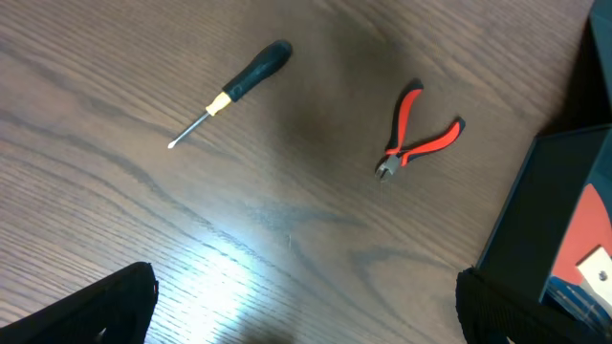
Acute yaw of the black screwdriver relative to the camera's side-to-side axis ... 44°
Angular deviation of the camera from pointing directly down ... 6°
